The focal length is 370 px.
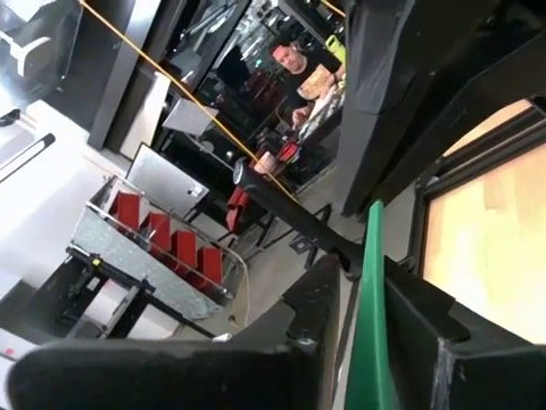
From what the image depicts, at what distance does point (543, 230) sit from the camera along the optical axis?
1.297ft

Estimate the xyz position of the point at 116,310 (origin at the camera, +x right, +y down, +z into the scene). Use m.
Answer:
(-1.223, 0.832, 3.023)

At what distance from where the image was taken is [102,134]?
4.361 meters

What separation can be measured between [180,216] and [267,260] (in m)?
1.218

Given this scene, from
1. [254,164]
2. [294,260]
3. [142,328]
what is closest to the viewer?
[254,164]

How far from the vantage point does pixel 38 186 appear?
4.032 meters

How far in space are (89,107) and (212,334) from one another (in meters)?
2.755

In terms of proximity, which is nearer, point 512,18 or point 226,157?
point 512,18

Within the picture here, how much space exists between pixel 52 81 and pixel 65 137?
709 mm

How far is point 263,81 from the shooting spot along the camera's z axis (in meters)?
3.632

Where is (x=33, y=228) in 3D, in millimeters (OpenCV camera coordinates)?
(-2360, 234, 3885)

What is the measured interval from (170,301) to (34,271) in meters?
1.291

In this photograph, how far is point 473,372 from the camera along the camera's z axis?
0.044 meters

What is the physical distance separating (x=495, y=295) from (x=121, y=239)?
384.7 centimetres

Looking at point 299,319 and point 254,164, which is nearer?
point 299,319

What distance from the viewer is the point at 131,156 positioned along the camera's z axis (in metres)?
4.562

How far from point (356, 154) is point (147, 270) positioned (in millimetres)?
3978

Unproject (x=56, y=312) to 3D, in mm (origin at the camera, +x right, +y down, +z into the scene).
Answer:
(-1442, 722, 2602)

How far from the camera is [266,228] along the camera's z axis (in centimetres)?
459.7

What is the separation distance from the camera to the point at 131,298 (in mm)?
3017

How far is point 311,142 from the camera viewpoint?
82.43 inches

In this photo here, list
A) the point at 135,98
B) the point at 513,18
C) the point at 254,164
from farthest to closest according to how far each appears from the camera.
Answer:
the point at 135,98 → the point at 254,164 → the point at 513,18
